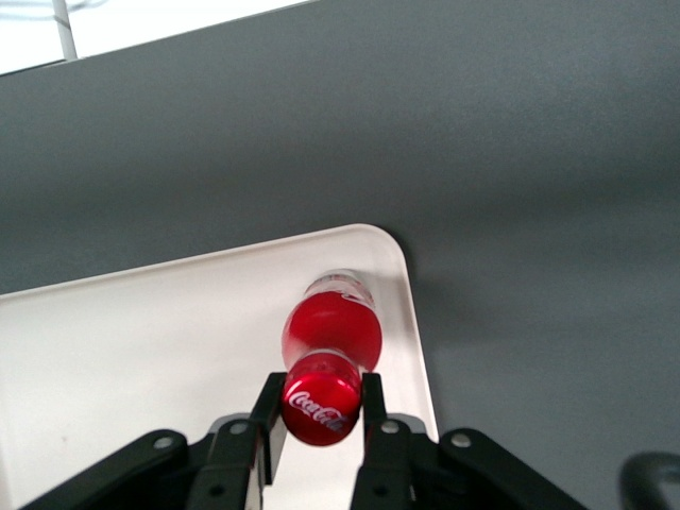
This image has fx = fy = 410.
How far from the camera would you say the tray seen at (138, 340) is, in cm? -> 33.0 cm
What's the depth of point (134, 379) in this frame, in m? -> 0.330 m
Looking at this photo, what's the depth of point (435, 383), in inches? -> 12.3 in
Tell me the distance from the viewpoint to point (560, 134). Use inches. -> 11.9 in
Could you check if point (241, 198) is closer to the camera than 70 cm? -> yes
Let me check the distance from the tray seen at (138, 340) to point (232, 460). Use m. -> 0.277 m
